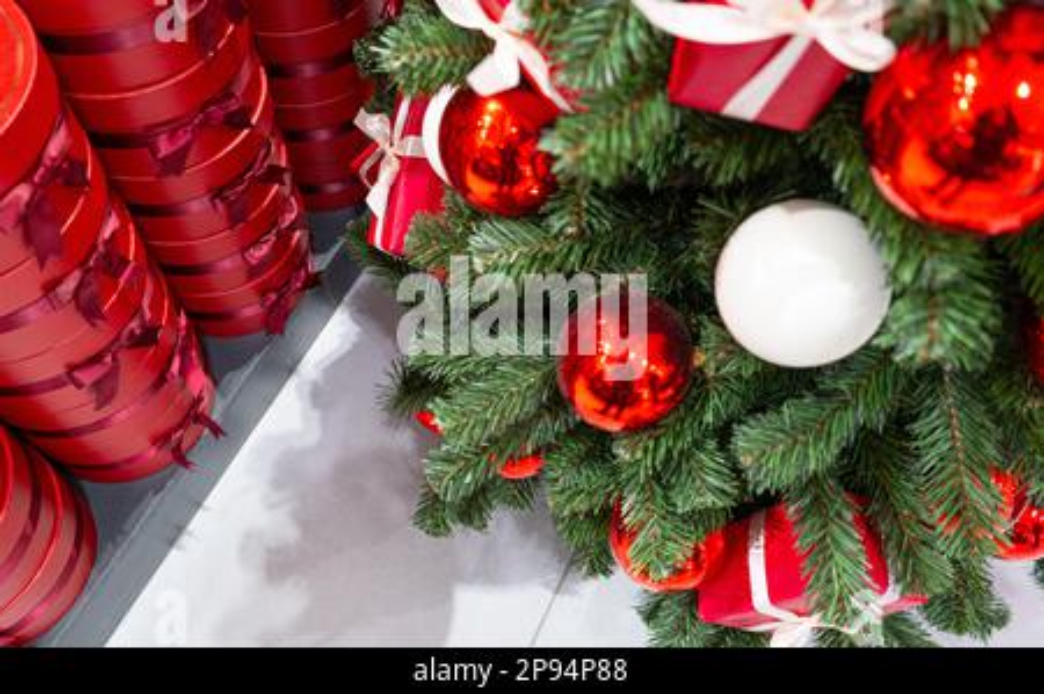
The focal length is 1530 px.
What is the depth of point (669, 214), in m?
0.929
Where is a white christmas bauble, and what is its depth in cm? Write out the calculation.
Location: (803, 284)
Edges: (718, 268), (889, 302)
Size in the image = sqrt((889 - 718)^2 + (302 - 268)^2) = 174 px
Actual size ≈ 9.2 cm
Distance from the camera = focal length * actual size / size in the image = 1530 * 9.2 / 174 = 80.9 cm
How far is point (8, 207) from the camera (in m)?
0.901
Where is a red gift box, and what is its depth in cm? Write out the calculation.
Location: (780, 576)
Edges: (704, 581), (924, 599)
Size in the image = sqrt((924 - 704)^2 + (599 - 581)^2) = 221 px
Actual size ≈ 14.9 cm
Distance from the camera = focal length * actual size / size in the image = 1530 * 14.9 / 221 = 103.2 cm
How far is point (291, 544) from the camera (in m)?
1.279
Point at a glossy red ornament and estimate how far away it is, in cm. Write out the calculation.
Location: (625, 363)
Edges: (585, 421), (664, 305)
Size in the image = sqrt((664 - 585)^2 + (421 - 305)^2) = 140 px
Actual size ≈ 8.1 cm
Distance from the camera = focal length * actual size / size in the image = 1530 * 8.1 / 140 = 88.5 cm
